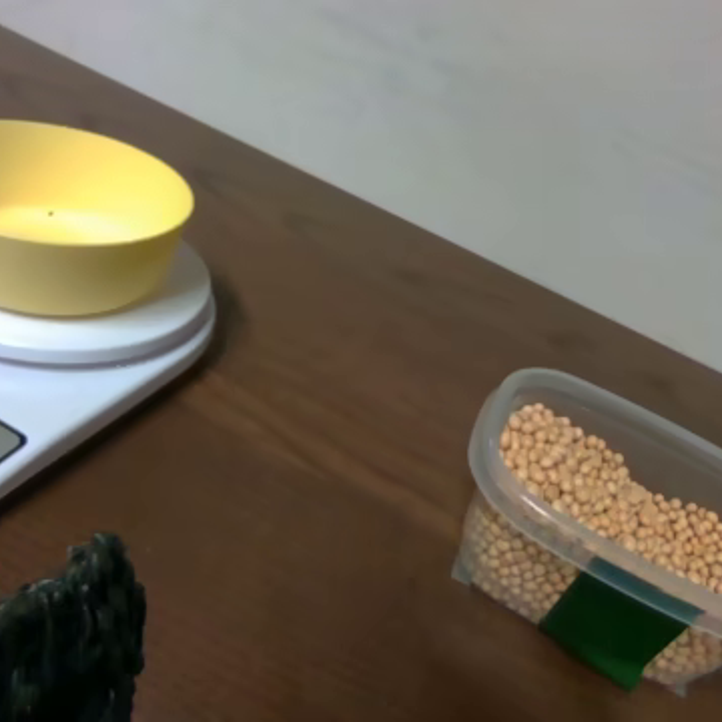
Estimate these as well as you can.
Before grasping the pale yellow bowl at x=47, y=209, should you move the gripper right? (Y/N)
N

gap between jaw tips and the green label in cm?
19.9cm

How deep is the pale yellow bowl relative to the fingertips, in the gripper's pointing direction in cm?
26.6cm

